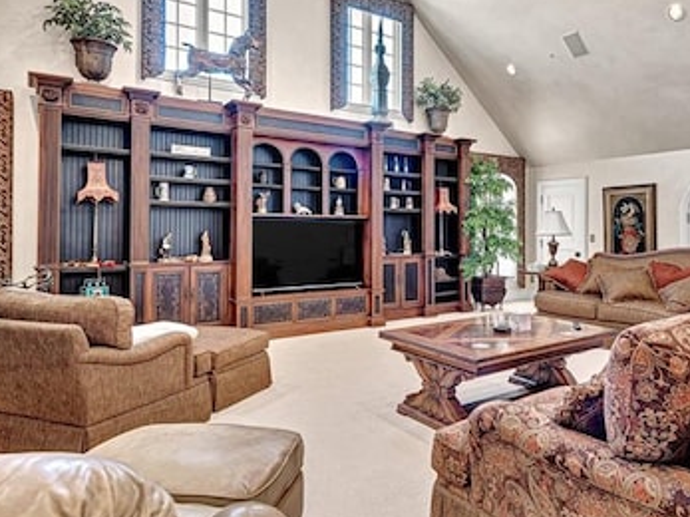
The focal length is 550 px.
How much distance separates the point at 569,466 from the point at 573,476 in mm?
31

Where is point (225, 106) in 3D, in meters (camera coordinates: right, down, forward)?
(-1.23, -1.64, 5.99)

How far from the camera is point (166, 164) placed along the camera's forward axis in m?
6.10

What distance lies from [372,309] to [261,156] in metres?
2.25

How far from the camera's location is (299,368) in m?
4.76

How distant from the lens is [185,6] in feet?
20.4

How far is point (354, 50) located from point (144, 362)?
548cm

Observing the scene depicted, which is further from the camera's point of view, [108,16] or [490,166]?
[490,166]

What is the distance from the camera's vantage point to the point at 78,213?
18.6 feet

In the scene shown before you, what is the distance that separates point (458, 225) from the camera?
762 cm

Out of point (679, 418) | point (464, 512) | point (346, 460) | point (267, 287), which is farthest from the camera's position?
point (267, 287)

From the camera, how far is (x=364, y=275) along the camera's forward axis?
22.5ft

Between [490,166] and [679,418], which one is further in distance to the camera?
[490,166]

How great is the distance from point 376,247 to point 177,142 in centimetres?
255

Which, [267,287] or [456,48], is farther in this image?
[456,48]

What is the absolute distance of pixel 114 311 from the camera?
2.89 meters

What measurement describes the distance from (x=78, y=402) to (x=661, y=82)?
6423 mm

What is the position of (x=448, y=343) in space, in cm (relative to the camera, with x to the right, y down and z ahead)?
(64, 50, 329)

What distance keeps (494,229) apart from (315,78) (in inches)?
121

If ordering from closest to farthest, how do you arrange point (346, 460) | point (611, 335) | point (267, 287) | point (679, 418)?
point (679, 418)
point (346, 460)
point (611, 335)
point (267, 287)

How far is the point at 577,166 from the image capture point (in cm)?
803

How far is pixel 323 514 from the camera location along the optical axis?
7.84ft

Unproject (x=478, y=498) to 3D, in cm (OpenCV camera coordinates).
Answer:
(46, 81, 186)
